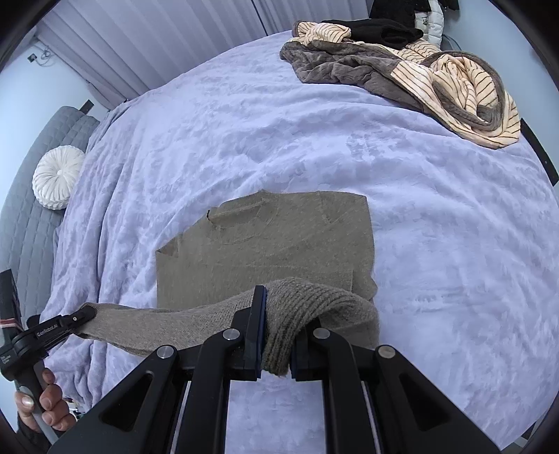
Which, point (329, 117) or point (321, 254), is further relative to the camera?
point (329, 117)

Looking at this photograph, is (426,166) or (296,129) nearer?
(426,166)

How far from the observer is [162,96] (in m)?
0.862

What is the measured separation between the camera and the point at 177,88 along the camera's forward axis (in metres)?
0.831

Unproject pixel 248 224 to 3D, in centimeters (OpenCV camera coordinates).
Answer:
(-4.7, -2.6, 39.9)

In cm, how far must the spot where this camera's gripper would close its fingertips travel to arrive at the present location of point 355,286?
21.4

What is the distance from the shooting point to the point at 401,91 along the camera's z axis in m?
0.346

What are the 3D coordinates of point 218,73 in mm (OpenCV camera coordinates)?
(-244, -731, 721)

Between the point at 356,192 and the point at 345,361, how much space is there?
337 mm

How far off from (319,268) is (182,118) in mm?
711

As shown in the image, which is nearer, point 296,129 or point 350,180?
point 350,180

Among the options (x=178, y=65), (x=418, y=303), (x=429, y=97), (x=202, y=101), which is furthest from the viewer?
(x=178, y=65)

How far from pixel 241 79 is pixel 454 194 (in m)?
0.753

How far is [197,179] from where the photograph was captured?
0.494 metres

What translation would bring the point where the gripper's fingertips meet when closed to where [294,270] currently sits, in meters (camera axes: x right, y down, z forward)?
(0.032, 0.016, 0.217)

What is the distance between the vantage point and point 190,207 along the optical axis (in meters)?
0.460

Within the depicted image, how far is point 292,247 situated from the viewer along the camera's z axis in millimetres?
360

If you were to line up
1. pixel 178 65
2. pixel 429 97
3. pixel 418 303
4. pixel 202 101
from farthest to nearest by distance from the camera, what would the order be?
pixel 178 65, pixel 202 101, pixel 429 97, pixel 418 303

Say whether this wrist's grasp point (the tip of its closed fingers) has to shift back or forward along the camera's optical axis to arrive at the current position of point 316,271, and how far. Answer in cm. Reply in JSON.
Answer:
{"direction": "forward", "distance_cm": 20.8}

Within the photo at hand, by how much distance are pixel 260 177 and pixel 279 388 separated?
1.260 ft

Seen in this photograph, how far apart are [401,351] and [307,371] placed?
286 mm

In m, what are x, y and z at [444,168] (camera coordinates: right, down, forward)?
(0.321, -0.133, 0.295)

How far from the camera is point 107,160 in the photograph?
705mm

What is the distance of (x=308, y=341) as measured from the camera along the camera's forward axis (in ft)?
0.247

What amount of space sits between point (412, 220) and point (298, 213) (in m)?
0.200

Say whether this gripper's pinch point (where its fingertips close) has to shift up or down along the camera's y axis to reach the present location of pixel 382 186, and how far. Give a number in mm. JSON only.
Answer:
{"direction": "up", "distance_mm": 127}

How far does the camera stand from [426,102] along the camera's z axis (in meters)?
0.310
